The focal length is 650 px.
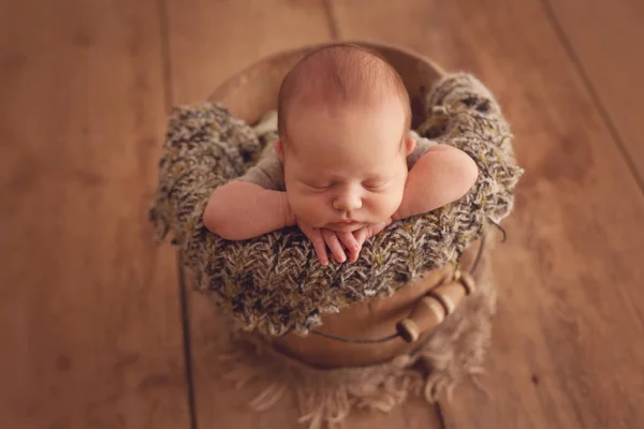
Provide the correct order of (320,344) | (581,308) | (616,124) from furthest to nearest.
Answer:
(616,124), (581,308), (320,344)

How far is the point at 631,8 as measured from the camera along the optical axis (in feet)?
3.89

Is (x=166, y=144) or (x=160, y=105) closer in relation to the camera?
(x=166, y=144)

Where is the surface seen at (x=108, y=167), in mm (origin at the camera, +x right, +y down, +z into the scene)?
(-353, -77, 1079)

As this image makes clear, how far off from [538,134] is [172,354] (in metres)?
0.67

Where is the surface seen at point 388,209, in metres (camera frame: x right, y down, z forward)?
(0.06, 0.00, 0.60)

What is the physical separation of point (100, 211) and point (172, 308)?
0.22 meters

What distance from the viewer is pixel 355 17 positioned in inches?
48.8

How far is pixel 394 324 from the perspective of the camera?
28.7 inches

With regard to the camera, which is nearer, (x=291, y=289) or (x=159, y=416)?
(x=291, y=289)

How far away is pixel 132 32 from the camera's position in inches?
49.5

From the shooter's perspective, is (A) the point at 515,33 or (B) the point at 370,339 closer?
(B) the point at 370,339

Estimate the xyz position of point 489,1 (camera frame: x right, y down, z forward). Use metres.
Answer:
(0.32, -0.41, 1.24)

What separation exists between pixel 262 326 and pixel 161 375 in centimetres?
27

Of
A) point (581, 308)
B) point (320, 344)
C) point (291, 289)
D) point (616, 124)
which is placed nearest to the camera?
point (291, 289)

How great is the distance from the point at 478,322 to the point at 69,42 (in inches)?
36.3

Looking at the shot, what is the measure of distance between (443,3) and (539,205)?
48 cm

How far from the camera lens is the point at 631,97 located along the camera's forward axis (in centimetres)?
108

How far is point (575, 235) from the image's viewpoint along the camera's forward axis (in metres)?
0.96

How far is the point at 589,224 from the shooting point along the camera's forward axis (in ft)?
3.18

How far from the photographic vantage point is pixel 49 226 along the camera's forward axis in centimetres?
102

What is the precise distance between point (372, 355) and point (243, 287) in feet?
0.69

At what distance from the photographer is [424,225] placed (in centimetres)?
64
